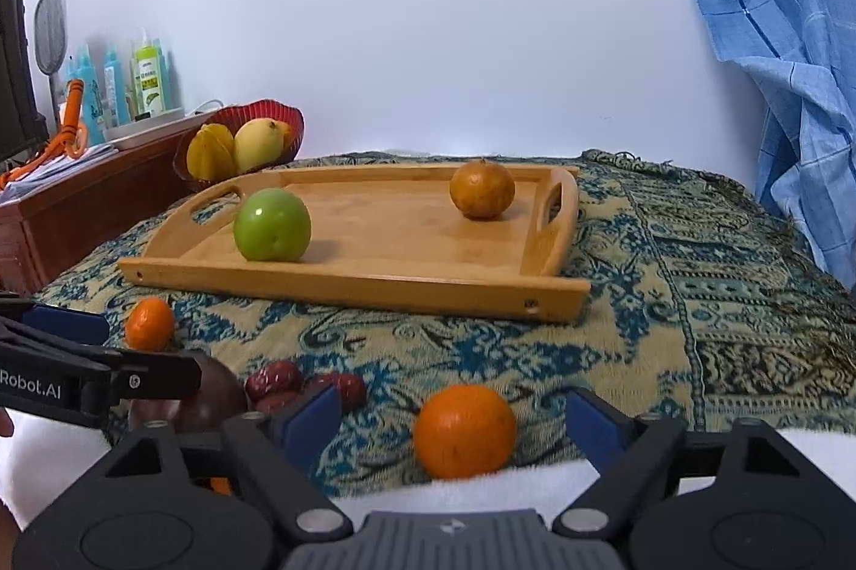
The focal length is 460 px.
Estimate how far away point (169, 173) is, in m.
0.64
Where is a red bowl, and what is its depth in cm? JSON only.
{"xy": [293, 119], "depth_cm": 67.1}
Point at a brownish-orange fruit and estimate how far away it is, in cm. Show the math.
Pixel: (481, 191)
Edges: (449, 190), (515, 190)
Apparent span = 515 − 449 = 66 px
True span ≈ 5.5 cm
Distance from the camera = focal length × true span ÷ apparent span = 460 × 5.5 ÷ 66 = 38.3 cm
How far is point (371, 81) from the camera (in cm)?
75.8
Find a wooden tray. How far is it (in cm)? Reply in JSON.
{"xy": [399, 284], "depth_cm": 26.5}
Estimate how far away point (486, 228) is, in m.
0.36
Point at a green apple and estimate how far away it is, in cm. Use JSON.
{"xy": [272, 224], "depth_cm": 29.0}
